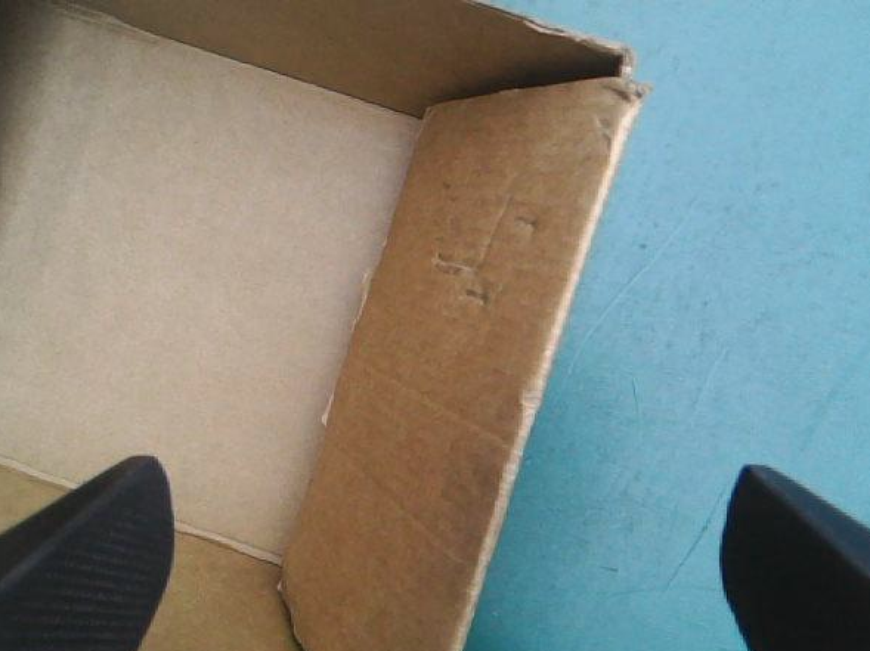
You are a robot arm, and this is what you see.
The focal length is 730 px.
Question: How far left or right, up or down, and forward or back must the fingertips move to reach the box near (281, 235)? In cm, please. Tell me briefly.
Answer: 6.3 centimetres left, 0.4 centimetres up and 17.1 centimetres forward.

